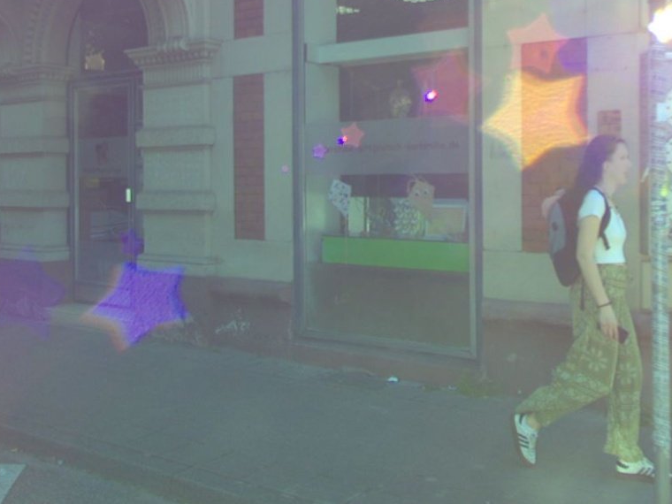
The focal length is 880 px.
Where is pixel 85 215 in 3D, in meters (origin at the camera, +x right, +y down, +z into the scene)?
(-2.73, -0.37, 9.37)

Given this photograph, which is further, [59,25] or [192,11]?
[59,25]

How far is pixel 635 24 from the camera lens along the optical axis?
5.50m

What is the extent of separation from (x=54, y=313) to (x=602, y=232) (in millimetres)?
6081

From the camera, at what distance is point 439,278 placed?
6.49 meters

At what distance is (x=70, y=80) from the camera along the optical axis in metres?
8.88

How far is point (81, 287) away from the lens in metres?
8.96

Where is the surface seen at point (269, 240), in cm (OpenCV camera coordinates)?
(-56, -10, 721)

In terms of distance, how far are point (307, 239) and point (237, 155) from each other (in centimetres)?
98

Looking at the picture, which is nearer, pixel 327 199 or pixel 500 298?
pixel 500 298

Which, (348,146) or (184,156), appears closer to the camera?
(348,146)

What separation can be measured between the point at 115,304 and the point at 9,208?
1.61m

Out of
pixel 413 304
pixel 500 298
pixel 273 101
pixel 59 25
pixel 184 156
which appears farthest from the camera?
pixel 59 25

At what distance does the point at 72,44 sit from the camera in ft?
29.8

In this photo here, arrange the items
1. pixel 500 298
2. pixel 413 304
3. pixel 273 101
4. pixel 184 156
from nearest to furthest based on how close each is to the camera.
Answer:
pixel 500 298
pixel 413 304
pixel 273 101
pixel 184 156

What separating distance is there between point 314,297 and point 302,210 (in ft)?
2.21

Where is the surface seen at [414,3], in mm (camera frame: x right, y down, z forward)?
(860, -2700, 9848)

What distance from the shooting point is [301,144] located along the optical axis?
275 inches

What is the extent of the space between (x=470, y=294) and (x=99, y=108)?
619 centimetres

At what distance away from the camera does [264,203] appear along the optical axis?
23.7 feet

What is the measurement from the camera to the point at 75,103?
8.81m

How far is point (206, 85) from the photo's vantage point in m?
7.44

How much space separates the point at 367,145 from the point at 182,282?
2067 millimetres
